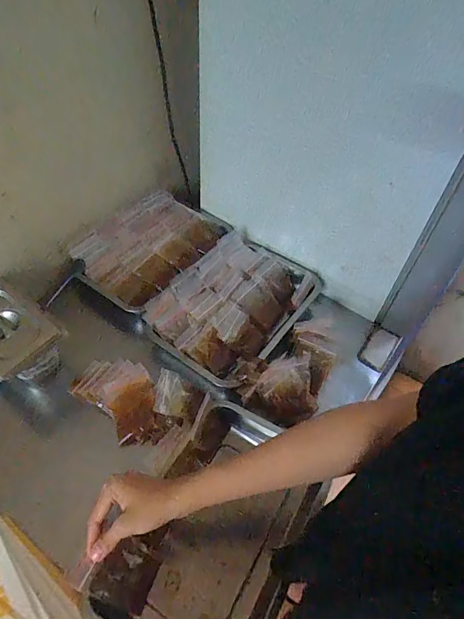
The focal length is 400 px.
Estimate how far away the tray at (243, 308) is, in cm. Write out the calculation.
Endpoints: (271, 249), (180, 361)
Physical size ≈ 27.1 cm
Size in the image = √((271 - 180)² + (361 - 249)²) = 144 px
Distance from the camera = focal length · physical size / size in the image = 400 · 27.1 / 144 = 75.3 cm
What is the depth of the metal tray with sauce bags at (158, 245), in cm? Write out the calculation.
Endpoints: (102, 293), (197, 211)
Physical size ≈ 26.3 cm
Size in the image = √((197 - 102)² + (293 - 211)²) = 125 px
Distance from the camera = focal length · physical size / size in the image = 400 · 26.3 / 125 = 84.2 cm
